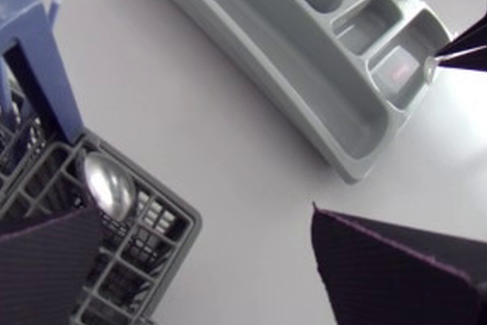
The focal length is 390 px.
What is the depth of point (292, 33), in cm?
36.3
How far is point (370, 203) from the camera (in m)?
0.320
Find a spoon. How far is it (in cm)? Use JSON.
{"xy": [108, 181], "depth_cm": 14.8}
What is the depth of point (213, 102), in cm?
32.5
